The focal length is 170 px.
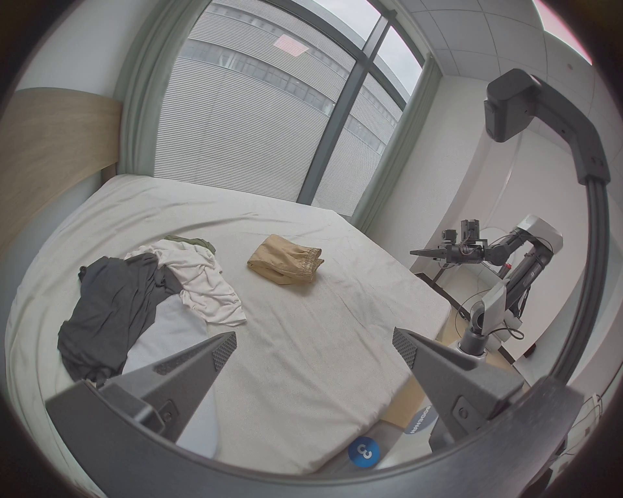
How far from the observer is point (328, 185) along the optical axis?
1697 mm

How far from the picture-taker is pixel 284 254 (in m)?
0.574

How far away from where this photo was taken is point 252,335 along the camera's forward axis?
0.350 meters

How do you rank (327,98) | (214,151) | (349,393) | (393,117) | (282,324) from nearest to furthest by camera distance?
(349,393), (282,324), (214,151), (327,98), (393,117)

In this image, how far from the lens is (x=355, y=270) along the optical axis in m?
0.803

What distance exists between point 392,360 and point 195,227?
0.831 meters

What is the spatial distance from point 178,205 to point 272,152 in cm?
93.4

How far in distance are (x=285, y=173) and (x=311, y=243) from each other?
3.063 ft

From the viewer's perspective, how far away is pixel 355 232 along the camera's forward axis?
1.437 m

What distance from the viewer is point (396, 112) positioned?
5.149 feet

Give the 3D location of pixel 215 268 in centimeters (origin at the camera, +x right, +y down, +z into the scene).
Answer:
(-27.7, 5.7, 44.7)

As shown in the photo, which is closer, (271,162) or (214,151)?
(214,151)

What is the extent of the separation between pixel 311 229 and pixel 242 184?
74.3 centimetres

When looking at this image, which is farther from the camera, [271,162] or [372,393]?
[271,162]

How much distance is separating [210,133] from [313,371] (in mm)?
1463

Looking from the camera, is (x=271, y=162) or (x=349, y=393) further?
(x=271, y=162)

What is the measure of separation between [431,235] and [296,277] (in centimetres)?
186.3

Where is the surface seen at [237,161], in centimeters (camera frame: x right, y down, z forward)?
(-58.5, -69.1, 117.1)

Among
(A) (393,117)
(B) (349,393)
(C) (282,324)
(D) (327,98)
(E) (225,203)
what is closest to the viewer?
(B) (349,393)

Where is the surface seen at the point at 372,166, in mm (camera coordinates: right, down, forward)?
(736, -1001, 1828)

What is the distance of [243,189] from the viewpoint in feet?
4.324

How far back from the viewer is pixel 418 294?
2.803ft

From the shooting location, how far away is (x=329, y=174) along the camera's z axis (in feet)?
5.321
